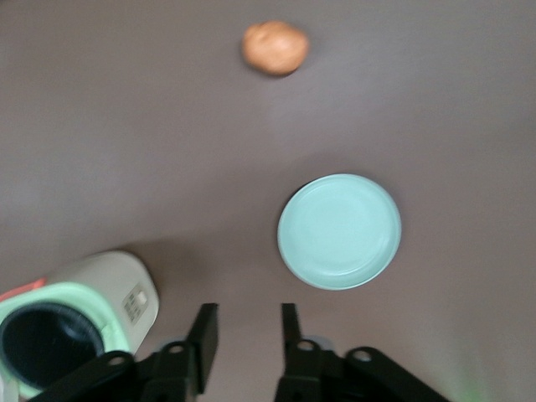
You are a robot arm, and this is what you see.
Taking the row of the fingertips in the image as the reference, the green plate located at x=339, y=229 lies above it.
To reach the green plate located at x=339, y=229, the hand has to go right.
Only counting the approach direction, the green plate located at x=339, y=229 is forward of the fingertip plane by 39 cm.
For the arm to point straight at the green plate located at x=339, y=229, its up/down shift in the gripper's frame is 5 cm down.
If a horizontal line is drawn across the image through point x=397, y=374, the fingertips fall above it.
